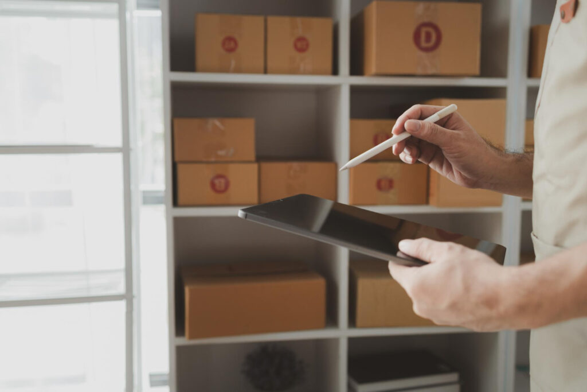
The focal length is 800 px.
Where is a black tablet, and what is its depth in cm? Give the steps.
Pixel: (356, 227)
Edges: (243, 209), (504, 253)
Size in the image = √((504 - 243)² + (253 - 209)²) = 265 px
True size ≈ 31.5 cm
Distance = focal length × true size / size in the image = 800 × 31.5 / 265 = 95.1 cm
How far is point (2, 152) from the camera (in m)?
1.333
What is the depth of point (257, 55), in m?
1.420
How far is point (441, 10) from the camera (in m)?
1.421
